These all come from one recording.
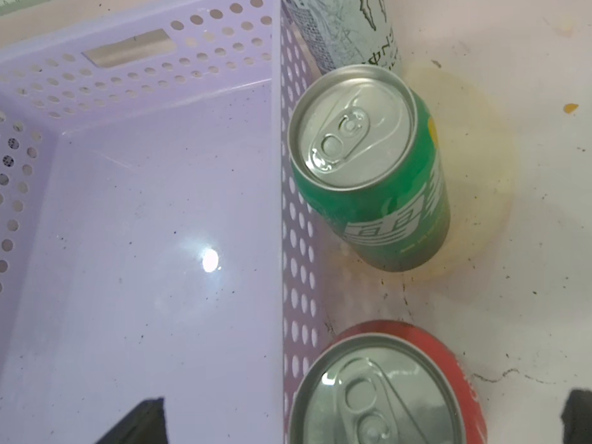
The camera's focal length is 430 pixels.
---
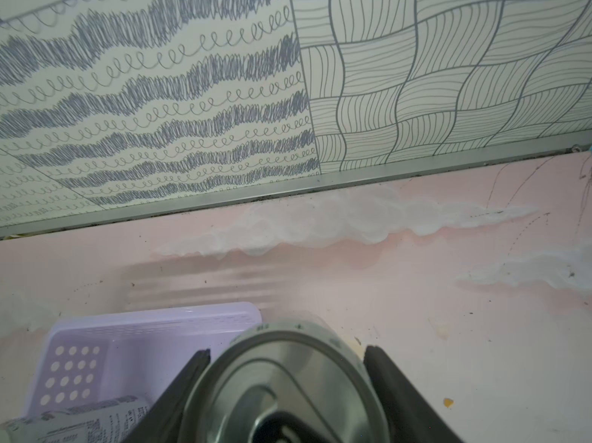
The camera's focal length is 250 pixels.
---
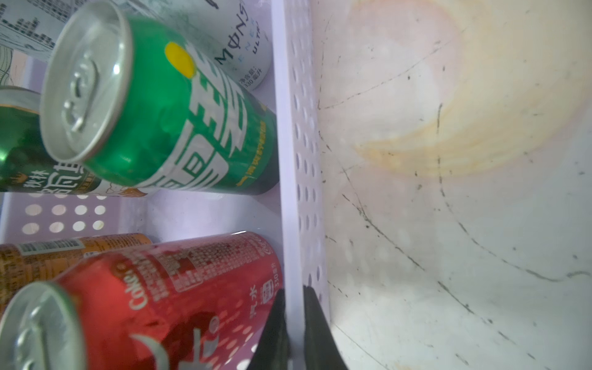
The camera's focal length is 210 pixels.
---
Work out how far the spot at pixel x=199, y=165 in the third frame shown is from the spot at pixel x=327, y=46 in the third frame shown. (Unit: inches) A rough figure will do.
5 in
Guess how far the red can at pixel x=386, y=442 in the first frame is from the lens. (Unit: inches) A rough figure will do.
5 in
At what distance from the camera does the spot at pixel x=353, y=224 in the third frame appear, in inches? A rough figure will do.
6 in
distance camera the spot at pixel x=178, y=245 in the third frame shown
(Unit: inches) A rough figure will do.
4 in
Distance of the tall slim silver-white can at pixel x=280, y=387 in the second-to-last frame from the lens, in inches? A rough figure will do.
3 in
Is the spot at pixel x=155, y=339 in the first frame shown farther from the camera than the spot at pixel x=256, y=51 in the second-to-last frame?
yep
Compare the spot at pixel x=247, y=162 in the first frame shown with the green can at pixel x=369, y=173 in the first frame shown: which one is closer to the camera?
the green can at pixel x=369, y=173 in the first frame shown
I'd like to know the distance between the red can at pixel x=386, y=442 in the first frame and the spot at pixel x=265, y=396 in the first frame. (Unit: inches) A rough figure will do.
6 in
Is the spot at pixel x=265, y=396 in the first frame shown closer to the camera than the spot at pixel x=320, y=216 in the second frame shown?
yep
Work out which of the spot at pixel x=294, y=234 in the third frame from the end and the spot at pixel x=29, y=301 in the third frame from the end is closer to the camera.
the spot at pixel x=294, y=234 in the third frame from the end
